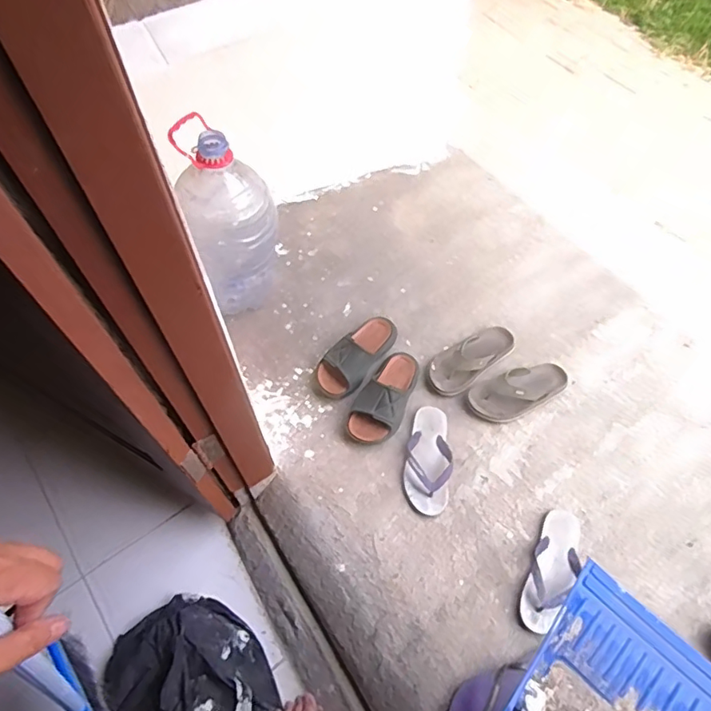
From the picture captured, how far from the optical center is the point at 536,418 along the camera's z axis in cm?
122.7

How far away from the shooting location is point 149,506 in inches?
47.81

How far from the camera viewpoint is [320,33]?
1.33m

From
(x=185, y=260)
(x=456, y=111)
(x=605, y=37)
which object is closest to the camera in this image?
(x=185, y=260)

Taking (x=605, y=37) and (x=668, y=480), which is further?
(x=605, y=37)

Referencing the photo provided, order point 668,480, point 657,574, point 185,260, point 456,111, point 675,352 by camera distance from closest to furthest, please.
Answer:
1. point 185,260
2. point 657,574
3. point 668,480
4. point 675,352
5. point 456,111

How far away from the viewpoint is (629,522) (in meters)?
1.10

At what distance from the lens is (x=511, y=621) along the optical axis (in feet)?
3.22

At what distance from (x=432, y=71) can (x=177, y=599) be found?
154.5cm

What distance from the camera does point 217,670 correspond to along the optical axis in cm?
101.0

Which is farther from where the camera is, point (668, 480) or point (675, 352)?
point (675, 352)

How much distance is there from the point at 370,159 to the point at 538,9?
1267mm

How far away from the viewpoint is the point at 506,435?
3.906 feet

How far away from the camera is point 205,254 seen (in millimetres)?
1194

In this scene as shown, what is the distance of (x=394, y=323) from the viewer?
1.33m

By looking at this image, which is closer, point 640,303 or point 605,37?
point 640,303

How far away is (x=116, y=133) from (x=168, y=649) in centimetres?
94.0

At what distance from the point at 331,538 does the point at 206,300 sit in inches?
25.55

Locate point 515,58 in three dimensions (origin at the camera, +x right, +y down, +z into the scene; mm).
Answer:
(608, -1126, 1973)

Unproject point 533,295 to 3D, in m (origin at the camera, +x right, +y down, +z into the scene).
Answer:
(0.488, -0.166, 1.427)

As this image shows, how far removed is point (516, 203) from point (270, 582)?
1.29 metres

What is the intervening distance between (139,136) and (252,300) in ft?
3.00

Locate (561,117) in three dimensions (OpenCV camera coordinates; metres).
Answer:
(0.710, -0.823, 1.794)
